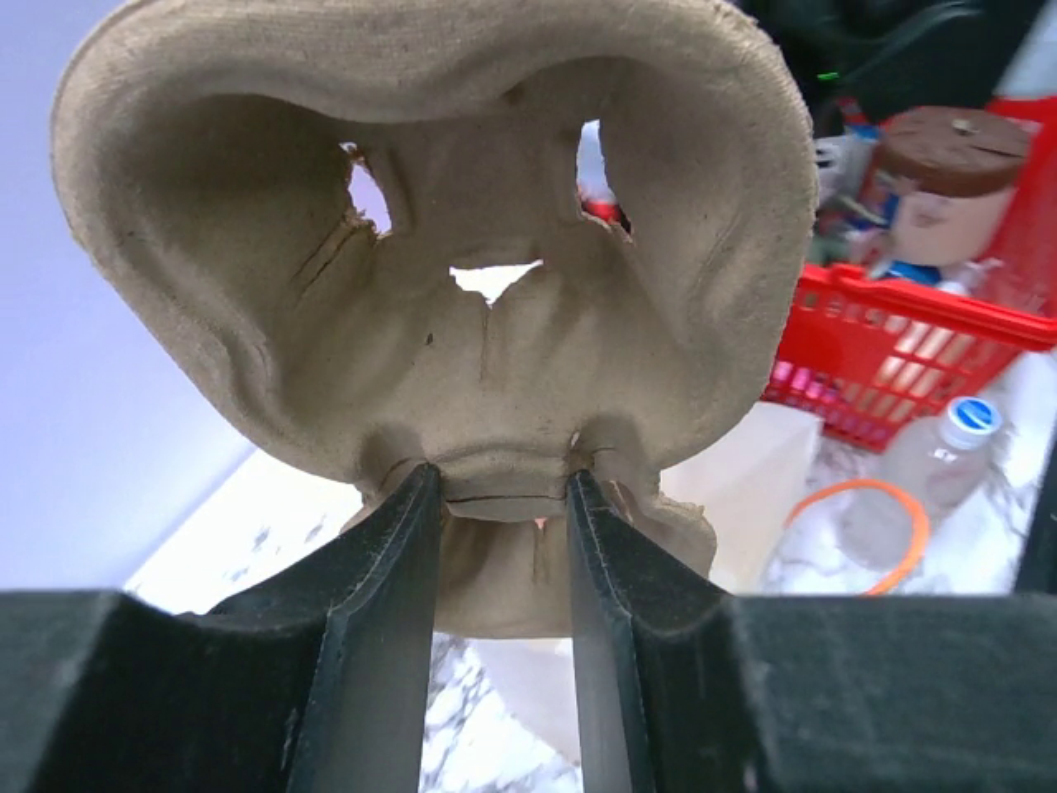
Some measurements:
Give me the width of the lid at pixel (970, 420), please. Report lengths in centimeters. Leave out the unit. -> 3.9
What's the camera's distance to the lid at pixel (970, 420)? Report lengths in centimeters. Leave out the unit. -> 42.4
